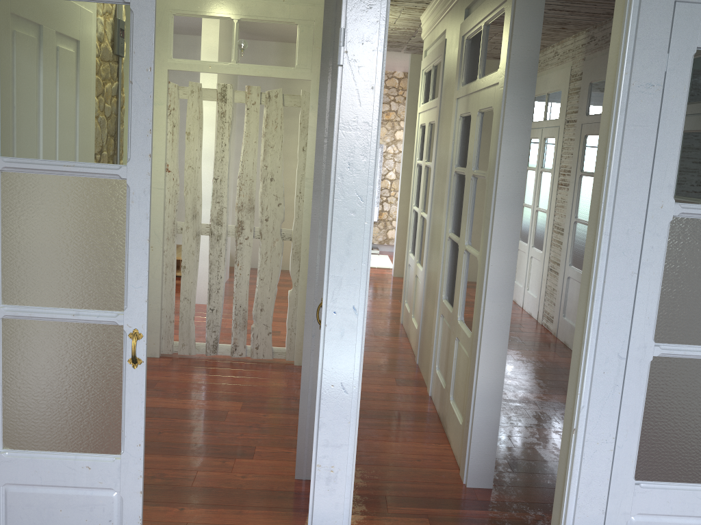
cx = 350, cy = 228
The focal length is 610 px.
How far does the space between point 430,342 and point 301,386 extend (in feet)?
5.29

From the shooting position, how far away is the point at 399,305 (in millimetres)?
6795

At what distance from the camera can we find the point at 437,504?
9.81 ft

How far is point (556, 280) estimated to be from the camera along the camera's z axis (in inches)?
240

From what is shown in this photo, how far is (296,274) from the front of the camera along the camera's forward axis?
4.68m

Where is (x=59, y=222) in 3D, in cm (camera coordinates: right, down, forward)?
(-84, -2, 175)

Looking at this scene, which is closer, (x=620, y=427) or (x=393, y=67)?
(x=620, y=427)

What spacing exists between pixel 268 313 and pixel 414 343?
1.32 m

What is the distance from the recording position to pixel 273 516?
2800 mm

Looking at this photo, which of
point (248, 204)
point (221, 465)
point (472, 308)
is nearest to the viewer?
point (221, 465)

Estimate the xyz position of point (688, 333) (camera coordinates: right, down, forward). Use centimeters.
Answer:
(103, 32, 185)

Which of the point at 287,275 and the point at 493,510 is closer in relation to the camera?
the point at 493,510

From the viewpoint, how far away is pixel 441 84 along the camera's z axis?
4658 mm

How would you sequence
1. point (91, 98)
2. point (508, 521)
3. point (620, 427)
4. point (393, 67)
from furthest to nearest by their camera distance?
point (393, 67) > point (508, 521) > point (620, 427) > point (91, 98)

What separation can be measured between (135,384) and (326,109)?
1.58 m

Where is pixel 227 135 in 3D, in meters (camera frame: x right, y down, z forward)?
(-0.92, -0.70, 4.52)

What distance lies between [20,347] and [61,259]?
30 cm

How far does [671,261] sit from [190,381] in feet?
11.1

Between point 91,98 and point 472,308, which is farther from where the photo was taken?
point 472,308

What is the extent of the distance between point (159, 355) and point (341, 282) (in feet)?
11.1

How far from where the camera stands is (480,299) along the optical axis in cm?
308

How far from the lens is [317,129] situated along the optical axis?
2.89 metres

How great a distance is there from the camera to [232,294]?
22.1ft
